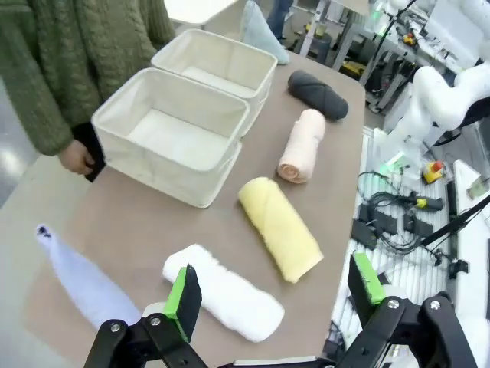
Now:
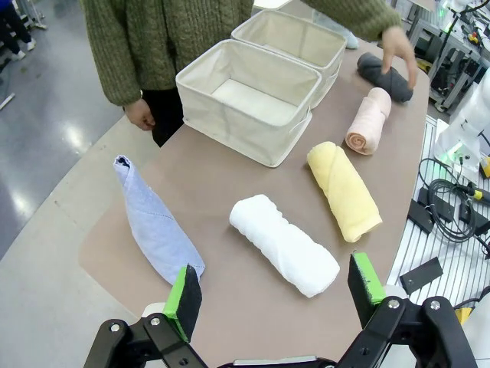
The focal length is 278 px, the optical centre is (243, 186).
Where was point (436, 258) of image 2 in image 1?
[383, 273]
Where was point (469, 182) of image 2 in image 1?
[411, 191]
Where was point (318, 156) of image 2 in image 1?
[250, 194]
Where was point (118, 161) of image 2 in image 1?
[39, 231]
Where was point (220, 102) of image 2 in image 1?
[142, 146]
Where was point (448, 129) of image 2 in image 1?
[386, 140]
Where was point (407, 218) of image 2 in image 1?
[350, 239]
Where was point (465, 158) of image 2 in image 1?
[405, 167]
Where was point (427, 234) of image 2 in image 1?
[372, 250]
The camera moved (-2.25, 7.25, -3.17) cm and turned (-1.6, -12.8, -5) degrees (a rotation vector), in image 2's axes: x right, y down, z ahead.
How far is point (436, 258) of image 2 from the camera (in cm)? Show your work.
In image 1: (383, 273)
Lens distortion: too large to triangulate
Estimated depth ≈ 65.8 cm
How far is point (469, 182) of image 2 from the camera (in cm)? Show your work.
In image 1: (411, 191)
Lens distortion: too large to triangulate
Estimated depth ≈ 79.2 cm
